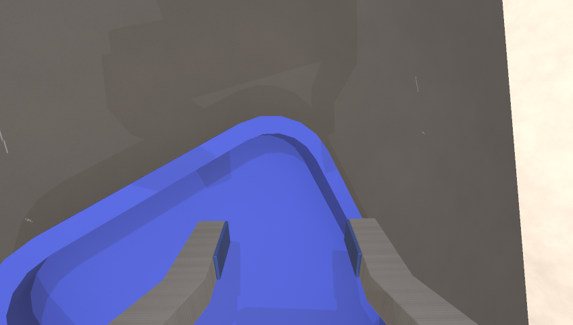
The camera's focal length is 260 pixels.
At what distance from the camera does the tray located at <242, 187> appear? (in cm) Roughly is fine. It's 12cm away.
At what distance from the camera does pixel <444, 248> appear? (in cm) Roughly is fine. It's 18cm away.
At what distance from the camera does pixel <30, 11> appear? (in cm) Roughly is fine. It's 10cm away.
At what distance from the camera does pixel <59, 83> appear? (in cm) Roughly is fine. It's 10cm away.
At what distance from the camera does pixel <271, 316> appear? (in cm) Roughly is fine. It's 13cm away.
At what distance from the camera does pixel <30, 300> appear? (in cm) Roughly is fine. It's 10cm away.
